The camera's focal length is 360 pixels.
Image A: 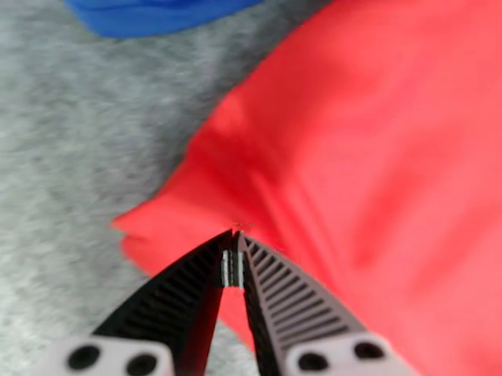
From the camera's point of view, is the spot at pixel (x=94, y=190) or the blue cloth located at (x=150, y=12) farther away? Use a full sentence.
Comparing the spot at pixel (x=94, y=190) and the blue cloth located at (x=150, y=12), the more distant object is the spot at pixel (x=94, y=190).
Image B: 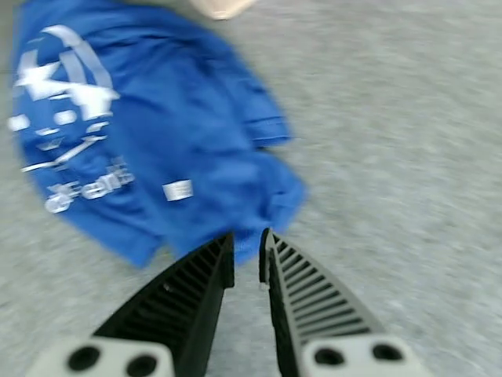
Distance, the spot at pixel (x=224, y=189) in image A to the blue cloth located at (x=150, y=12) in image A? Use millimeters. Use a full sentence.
The actual distance between the spot at pixel (x=224, y=189) in image A and the blue cloth located at (x=150, y=12) in image A is close to 65 mm.
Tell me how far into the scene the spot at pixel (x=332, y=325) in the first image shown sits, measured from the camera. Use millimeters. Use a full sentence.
Relative to the camera, the spot at pixel (x=332, y=325) in the first image shown sits at a depth of 84 mm.
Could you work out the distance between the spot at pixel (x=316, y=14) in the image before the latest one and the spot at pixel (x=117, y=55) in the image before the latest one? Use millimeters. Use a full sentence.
As the crow flies, the spot at pixel (x=316, y=14) in the image before the latest one to the spot at pixel (x=117, y=55) in the image before the latest one is 67 mm.
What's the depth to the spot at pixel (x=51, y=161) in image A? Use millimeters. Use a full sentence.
The range from the camera to the spot at pixel (x=51, y=161) in image A is 134 mm.
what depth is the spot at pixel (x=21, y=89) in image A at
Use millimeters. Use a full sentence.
The spot at pixel (x=21, y=89) in image A lies at roughly 123 mm from the camera.
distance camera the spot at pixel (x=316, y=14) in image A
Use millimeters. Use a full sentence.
The spot at pixel (x=316, y=14) in image A lies at roughly 117 mm from the camera.
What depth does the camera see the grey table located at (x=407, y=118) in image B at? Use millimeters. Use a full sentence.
In camera coordinates, the grey table located at (x=407, y=118) in image B has a depth of 306 mm.
